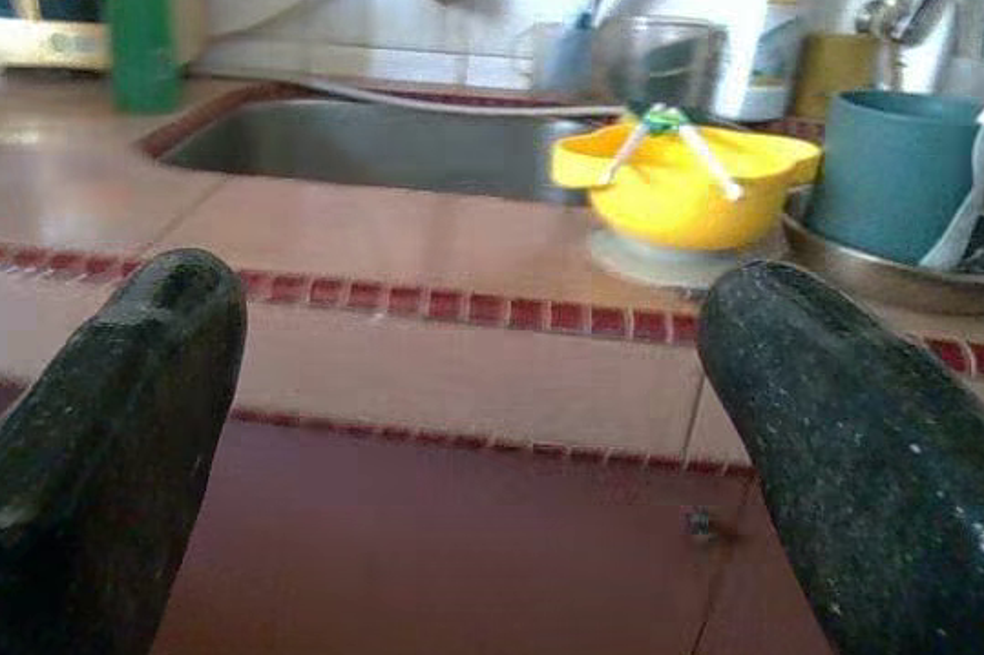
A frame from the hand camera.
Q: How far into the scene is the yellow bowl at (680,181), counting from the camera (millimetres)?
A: about 355 mm
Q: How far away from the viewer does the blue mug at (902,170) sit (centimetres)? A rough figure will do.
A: about 35 cm
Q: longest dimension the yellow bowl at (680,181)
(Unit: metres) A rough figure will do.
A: about 0.12 m
